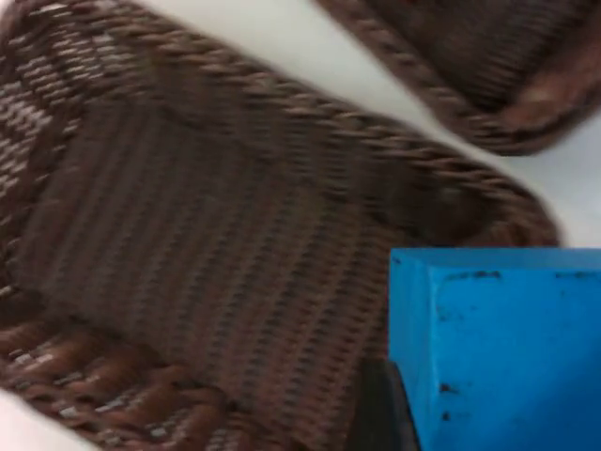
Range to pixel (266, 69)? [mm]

about 271 millimeters

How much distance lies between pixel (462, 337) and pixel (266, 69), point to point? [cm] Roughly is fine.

about 22 centimeters

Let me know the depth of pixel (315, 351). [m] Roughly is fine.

about 0.30 meters

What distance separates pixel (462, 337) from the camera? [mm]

about 80 millimeters

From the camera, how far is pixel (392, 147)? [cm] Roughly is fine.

about 26 centimeters

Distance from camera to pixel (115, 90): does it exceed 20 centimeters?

yes

